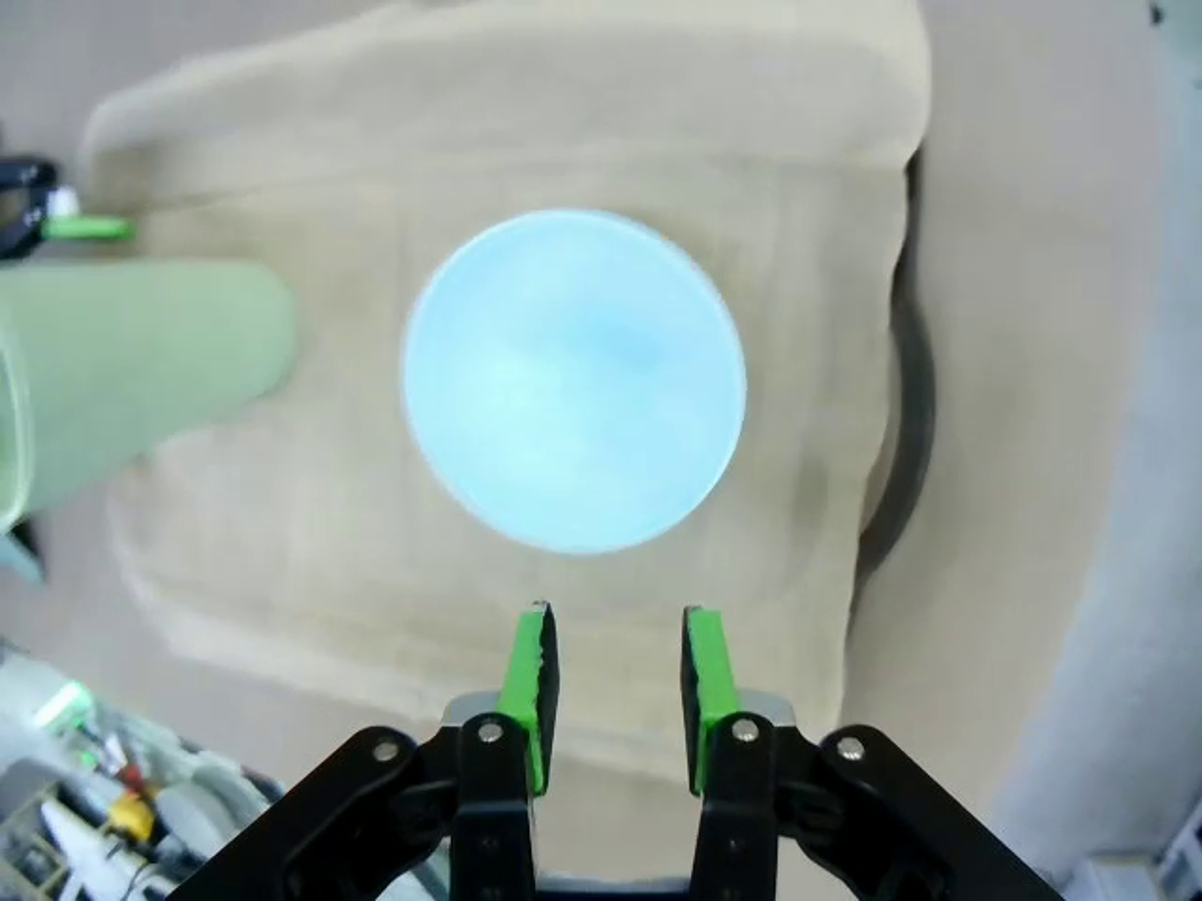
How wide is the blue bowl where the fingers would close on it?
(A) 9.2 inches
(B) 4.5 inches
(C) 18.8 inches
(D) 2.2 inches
(B) 4.5 inches

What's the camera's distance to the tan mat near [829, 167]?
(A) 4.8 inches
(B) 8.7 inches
(B) 8.7 inches

